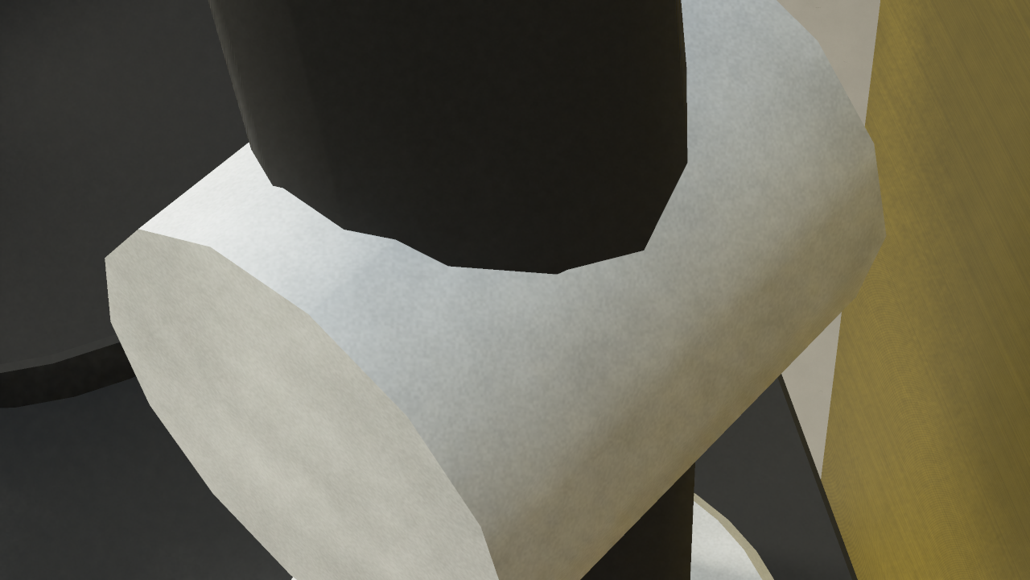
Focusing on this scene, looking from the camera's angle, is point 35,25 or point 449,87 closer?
point 449,87

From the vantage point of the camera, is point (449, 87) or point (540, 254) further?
point (540, 254)

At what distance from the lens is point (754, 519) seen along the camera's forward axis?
1.836 feet

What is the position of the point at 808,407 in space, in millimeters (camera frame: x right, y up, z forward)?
(237, -95, 1671)

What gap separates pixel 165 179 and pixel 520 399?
337 millimetres

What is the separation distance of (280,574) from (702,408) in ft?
0.729

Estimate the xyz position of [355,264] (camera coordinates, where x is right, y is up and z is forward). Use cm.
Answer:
(-2.5, 0.4, 32.7)

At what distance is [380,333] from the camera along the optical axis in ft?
1.059

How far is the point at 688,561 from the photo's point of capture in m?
0.442

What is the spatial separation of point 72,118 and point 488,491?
1.227ft

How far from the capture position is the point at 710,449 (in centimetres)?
57.5

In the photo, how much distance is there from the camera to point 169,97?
66.8 cm

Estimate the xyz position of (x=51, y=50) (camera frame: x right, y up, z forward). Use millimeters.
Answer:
(-153, 79, 684)

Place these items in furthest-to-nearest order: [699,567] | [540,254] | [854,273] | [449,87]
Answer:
[699,567], [854,273], [540,254], [449,87]

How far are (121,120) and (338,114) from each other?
36.4 centimetres

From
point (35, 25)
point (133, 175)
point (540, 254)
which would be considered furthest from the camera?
point (35, 25)

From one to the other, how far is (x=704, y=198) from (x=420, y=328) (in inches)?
2.32

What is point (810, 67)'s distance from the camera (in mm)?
367

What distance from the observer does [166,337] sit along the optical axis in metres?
0.370

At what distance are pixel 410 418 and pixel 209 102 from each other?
1.196 feet

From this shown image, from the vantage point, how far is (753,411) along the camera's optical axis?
1.912 feet

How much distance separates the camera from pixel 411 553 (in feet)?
1.159
